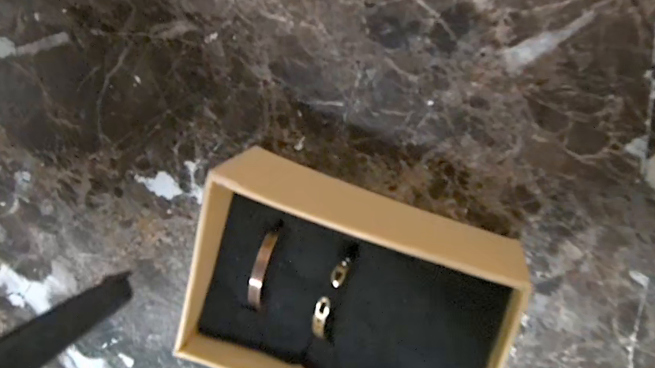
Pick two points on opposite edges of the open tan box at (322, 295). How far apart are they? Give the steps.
Physical span ≈ 7.7 cm
Edge pixels: (193, 248), (503, 361)
Span in the image = √((503 − 193)² + (361 − 248)²) = 330 px
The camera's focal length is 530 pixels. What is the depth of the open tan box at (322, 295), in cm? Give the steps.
Distance = focal length × physical span ÷ span in the image = 530 × 7.7 ÷ 330 = 12.4 cm
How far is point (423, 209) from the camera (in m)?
0.141
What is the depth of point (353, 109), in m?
0.142
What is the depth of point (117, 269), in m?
0.165
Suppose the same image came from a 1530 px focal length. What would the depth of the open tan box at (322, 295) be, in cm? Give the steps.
Distance = focal length × physical span ÷ span in the image = 1530 × 7.7 ÷ 330 = 35.7 cm
